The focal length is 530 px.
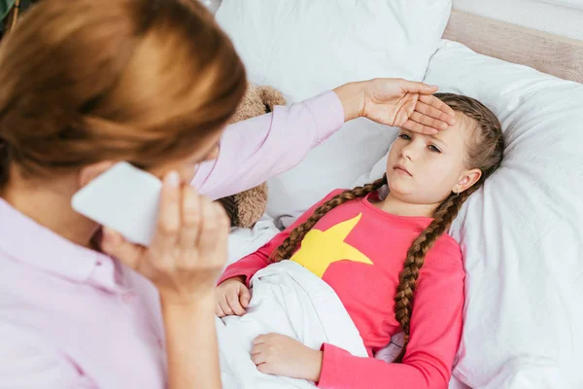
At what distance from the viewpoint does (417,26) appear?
4.72 ft

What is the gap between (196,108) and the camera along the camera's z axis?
0.51m

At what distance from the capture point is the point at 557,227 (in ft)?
3.20

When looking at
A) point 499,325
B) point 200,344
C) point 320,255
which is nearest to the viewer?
point 200,344

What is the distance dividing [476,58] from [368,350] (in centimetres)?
80

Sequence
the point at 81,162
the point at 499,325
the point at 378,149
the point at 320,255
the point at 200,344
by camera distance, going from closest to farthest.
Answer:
the point at 81,162, the point at 200,344, the point at 499,325, the point at 320,255, the point at 378,149

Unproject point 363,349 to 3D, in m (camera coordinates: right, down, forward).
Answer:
(0.14, 0.30, 1.03)

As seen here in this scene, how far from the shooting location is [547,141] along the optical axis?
3.61 ft

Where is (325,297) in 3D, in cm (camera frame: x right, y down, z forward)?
(7, 20, 106)

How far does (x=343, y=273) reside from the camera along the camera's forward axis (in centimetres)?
113

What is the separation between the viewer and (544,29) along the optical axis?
141cm

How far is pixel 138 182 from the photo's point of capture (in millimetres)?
527

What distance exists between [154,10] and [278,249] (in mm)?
801

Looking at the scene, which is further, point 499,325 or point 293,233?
point 293,233

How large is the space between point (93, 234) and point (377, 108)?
2.33 ft

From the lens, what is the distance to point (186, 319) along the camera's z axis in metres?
0.62

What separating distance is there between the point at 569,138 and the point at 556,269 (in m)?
0.30

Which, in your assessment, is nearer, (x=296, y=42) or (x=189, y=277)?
(x=189, y=277)

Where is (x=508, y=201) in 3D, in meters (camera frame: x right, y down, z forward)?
(0.44, 0.01, 1.07)

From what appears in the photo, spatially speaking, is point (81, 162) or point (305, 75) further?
point (305, 75)

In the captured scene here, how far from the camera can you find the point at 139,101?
487mm

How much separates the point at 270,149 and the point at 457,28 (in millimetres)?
793

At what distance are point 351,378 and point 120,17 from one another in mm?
730
